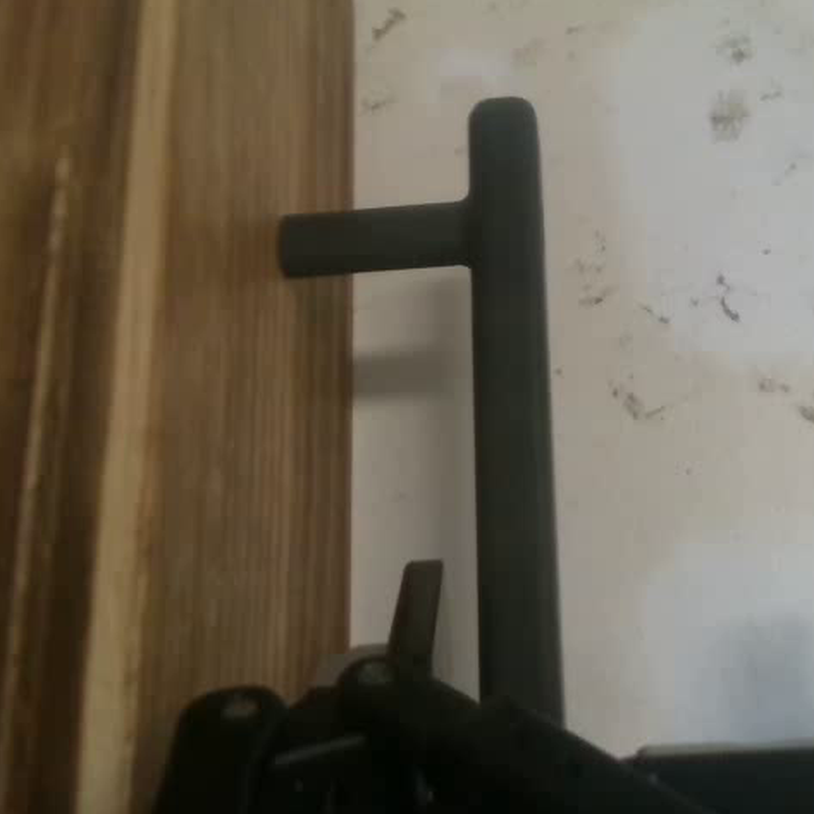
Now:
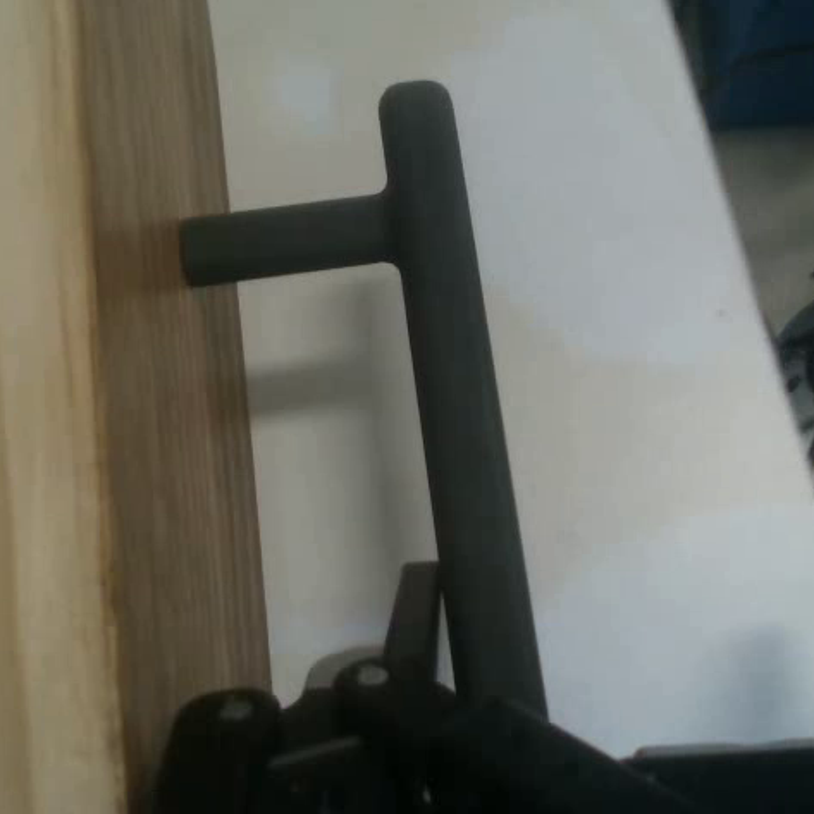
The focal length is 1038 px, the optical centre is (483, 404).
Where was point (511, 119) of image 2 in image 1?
out of view
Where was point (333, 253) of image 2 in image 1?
moved
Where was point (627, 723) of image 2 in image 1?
out of view
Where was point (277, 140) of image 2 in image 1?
out of view
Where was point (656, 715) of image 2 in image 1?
out of view
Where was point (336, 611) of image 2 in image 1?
out of view
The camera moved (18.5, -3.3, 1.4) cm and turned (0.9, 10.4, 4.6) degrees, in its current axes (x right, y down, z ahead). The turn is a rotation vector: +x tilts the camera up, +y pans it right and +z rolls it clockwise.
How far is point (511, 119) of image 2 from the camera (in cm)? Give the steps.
Same point in image 1: out of view, so can't triangulate
Depth by eye ≈ 28.8 cm
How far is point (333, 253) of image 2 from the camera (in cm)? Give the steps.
Same point in image 1: it moved, so can't triangulate
Depth by eye ≈ 18.8 cm
